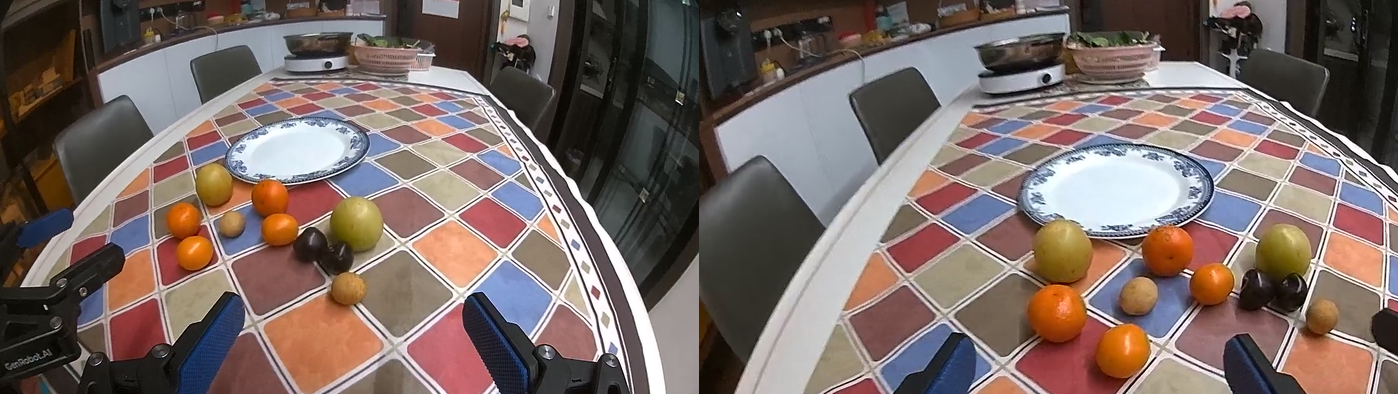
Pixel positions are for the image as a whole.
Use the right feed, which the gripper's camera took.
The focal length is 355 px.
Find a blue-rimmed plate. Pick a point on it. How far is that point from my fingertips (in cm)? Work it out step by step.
Where the fingertips would meet: at (1098, 334), depth ≈ 13.1 cm
Blue-rimmed plate: at (1040, 199), depth ≈ 37.9 cm
Ahead = object depth - fingertip depth = 37.9 - 13.1 = 24.8 cm
Right of the fingertips ≈ -6.3 cm
Down from the fingertips ≈ -8.1 cm
Total distance = √(ahead² + right² + down²) = √(24.8² + (-6.3)² + (-8.1)²) = 26.8 cm
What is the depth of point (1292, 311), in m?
0.24
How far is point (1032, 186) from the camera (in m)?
0.40
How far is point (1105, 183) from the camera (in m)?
0.41
